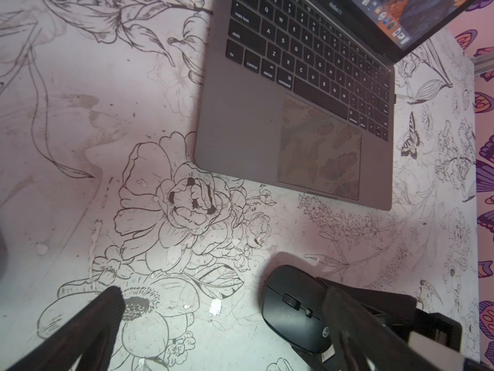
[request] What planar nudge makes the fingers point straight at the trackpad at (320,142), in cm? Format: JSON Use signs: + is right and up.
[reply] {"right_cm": 10.7, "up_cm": 2.0}
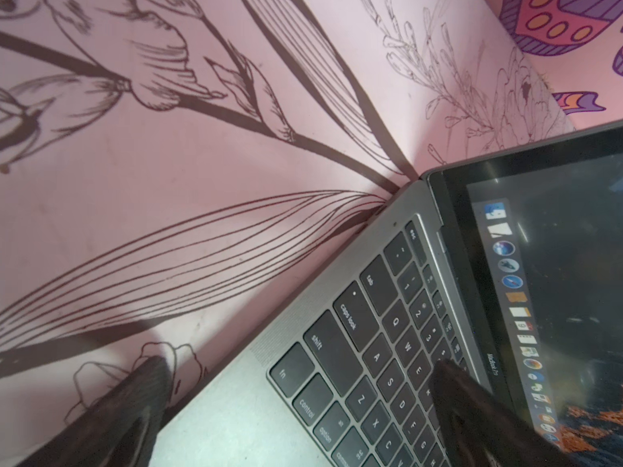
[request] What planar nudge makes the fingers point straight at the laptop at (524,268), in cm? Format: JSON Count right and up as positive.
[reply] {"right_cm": 12.0, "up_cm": 0.1}
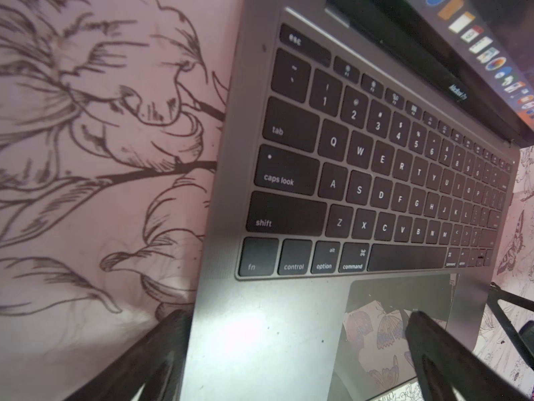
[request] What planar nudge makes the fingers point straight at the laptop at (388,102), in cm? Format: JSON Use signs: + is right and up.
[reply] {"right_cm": 4.8, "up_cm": 7.6}
